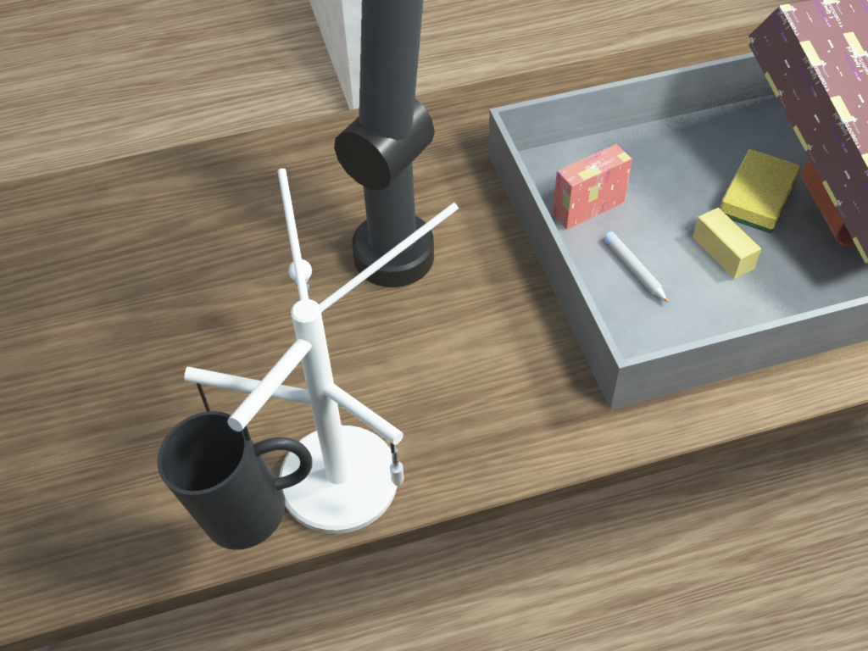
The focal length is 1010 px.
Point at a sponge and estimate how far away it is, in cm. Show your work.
Position in the image: (759, 191)
Edges: (734, 178), (785, 202)
Size in pixels = sqrt((785 - 734)**2 + (202 - 178)**2) = 56 px
Physical size ~ 6.6 cm
Distance = focal length * physical size / size in pixels = 1010 * 6.6 / 56 = 119.0 cm
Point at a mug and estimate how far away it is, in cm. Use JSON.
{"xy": [242, 494], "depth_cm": 76.3}
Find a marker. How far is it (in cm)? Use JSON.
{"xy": [635, 265], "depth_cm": 114.1}
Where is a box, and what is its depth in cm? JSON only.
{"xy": [591, 186], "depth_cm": 115.8}
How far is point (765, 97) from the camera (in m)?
1.329
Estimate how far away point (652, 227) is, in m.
1.193
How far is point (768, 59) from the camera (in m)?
1.088
